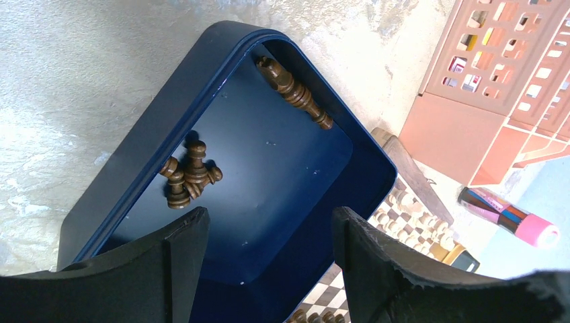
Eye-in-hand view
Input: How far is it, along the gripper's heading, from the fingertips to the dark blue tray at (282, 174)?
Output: Roughly 8.3 centimetres
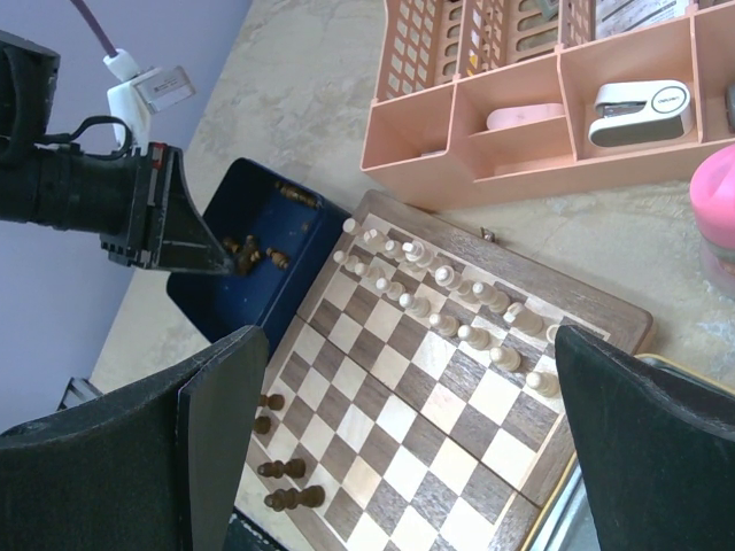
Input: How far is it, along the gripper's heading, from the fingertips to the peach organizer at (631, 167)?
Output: Roughly 19.9 centimetres
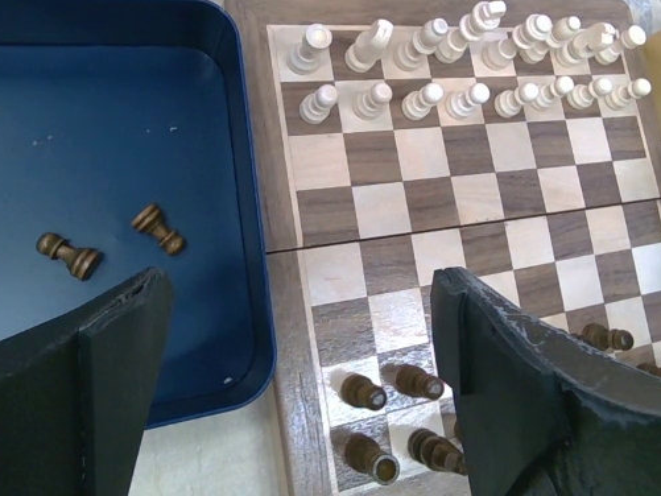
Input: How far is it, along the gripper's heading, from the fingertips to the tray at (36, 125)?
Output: Roughly 12.7 centimetres
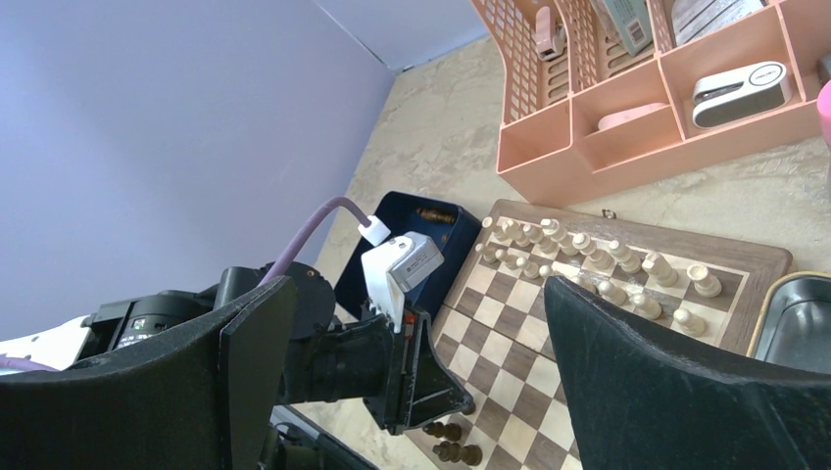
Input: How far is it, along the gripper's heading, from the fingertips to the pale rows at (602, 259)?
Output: Roughly 13.9 centimetres
